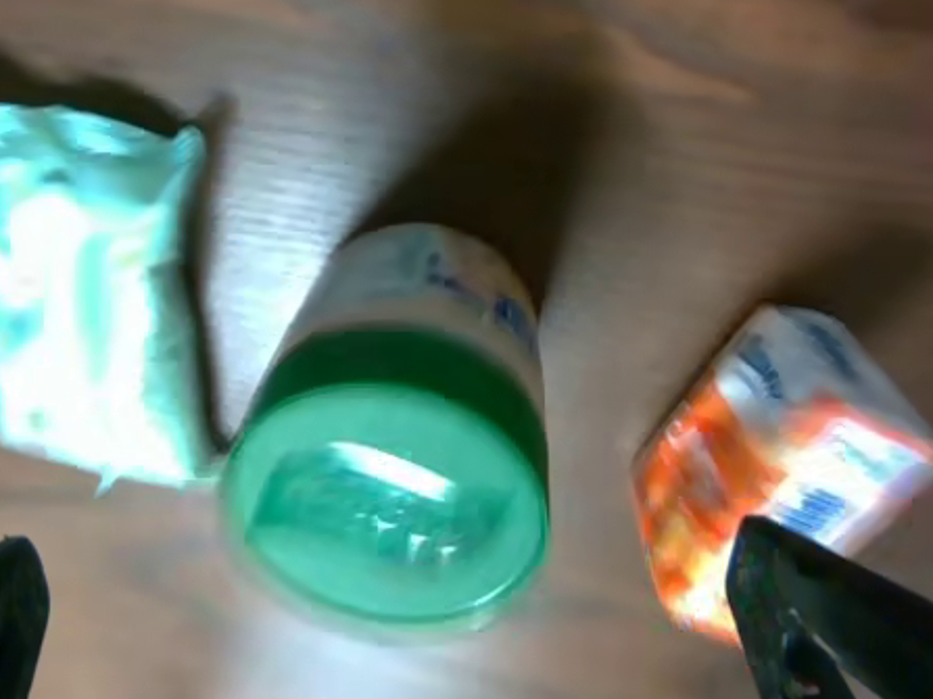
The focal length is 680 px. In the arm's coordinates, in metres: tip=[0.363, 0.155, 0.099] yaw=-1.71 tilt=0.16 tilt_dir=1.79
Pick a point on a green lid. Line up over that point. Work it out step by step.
Green lid: pixel (385, 489)
Spot straight below the gripper: (403, 422)
Gap right in the image ≈ -0.004 m
Gap up in the image ≈ -0.015 m
Image right, in the arm's axes = (cos(yaw), sin(yaw)) = (cos(-1.71), sin(-1.71)) = (-0.139, -0.990)
Image up, in the arm's axes = (-sin(yaw), cos(yaw)) = (0.990, -0.139)
Move = gap right × image right + gap up × image up = -0.004 × (-0.139, -0.990) + (-0.015) × (0.990, -0.139) = (-0.014, 0.006) m
New position = tip + move = (0.363, 0.155) + (-0.014, 0.006) = (0.349, 0.161) m
Distance to move = √((-0.014)² + 0.006²) = 0.015 m
Lined up to begin with (within 0.02 m)? 0.015 < 0.02, so yes
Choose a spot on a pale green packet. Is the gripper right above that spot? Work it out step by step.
Pale green packet: pixel (55, 184)
Spot straight below the gripper: (403, 422)
Gap right in the image ≈ -0.102 m
Gap up in the image ≈ 0.027 m
Image right, in the arm's axes = (cos(yaw), sin(yaw)) = (cos(-1.71), sin(-1.71)) = (-0.139, -0.990)
Image up, in the arm's axes = (-sin(yaw), cos(yaw)) = (0.990, -0.139)
Move = gap right × image right + gap up × image up = -0.102 × (-0.139, -0.990) + 0.027 × (0.990, -0.139) = (0.041, 0.097) m
New position = tip + move = (0.363, 0.155) + (0.041, 0.097) = (0.404, 0.252) m
Distance to move = √(0.041² + 0.097²) = 0.105 m
Lined up (within 0.02 m)? 0.105 ≥ 0.02, so no
